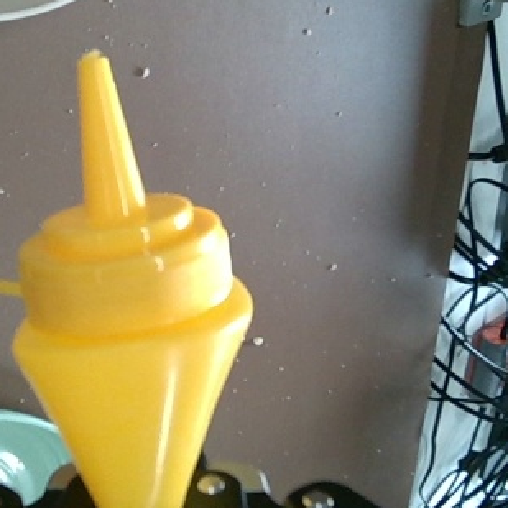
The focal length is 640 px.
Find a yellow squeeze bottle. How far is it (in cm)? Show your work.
Position in the image: (129, 339)
Edges: (26, 298), (232, 361)
Size in the image = √((232 − 26)² + (361 − 298)²) = 215 px
True size ≈ 3.9 cm
Distance = focal length × true size ÷ size in the image = 640 × 3.9 ÷ 215 = 11.6 cm
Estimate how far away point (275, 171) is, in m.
0.392
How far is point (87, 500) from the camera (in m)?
0.113
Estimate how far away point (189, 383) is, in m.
0.111
